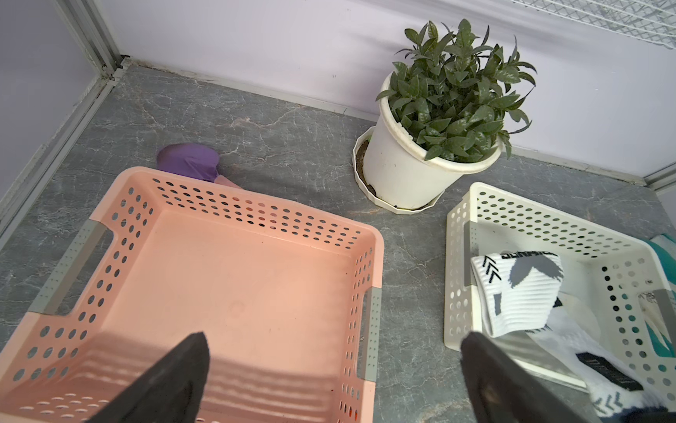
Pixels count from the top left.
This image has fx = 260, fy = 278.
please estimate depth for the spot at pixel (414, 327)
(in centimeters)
About 36.1 cm
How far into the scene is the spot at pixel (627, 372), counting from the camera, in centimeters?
About 29.0 cm
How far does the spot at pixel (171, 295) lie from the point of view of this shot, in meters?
About 0.306 m
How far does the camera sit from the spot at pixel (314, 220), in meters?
About 0.318 m
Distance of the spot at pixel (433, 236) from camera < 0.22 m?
Nope
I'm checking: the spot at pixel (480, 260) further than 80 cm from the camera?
Nope
